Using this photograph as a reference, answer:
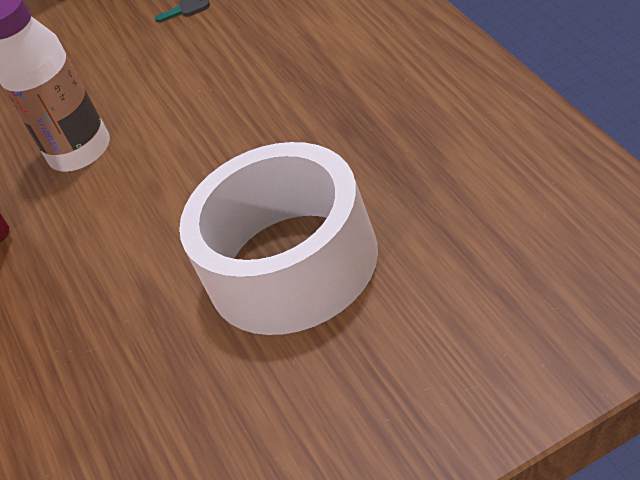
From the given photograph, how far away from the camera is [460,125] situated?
728 millimetres

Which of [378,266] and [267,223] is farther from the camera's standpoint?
[267,223]

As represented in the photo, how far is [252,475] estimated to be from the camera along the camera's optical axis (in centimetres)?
59.8

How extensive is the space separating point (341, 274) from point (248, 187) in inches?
3.41

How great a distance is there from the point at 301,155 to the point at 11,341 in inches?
7.90

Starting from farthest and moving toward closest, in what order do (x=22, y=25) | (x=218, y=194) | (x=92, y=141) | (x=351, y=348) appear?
(x=92, y=141)
(x=22, y=25)
(x=218, y=194)
(x=351, y=348)

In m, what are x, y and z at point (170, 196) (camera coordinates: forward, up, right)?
(0.758, 0.027, -0.092)

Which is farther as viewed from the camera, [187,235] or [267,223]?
[267,223]

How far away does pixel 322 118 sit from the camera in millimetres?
768

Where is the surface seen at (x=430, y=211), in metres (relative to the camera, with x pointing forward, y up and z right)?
(0.687, 0.016, 0.062)

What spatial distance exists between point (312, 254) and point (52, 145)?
0.25 m

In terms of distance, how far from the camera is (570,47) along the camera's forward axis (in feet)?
6.93

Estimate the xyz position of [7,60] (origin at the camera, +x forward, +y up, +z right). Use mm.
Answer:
(744, 108, -189)

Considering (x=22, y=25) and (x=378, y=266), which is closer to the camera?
(x=378, y=266)

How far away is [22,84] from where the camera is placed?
2.467 feet

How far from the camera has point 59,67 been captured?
0.76m

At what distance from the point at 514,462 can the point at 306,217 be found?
21.1cm

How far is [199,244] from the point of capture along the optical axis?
2.129 feet

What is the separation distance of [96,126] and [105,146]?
0.65 inches

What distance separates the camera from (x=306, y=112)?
2.549ft

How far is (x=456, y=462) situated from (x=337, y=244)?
129mm

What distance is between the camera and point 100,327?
0.70 metres

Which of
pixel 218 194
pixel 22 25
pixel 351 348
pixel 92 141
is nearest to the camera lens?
pixel 351 348
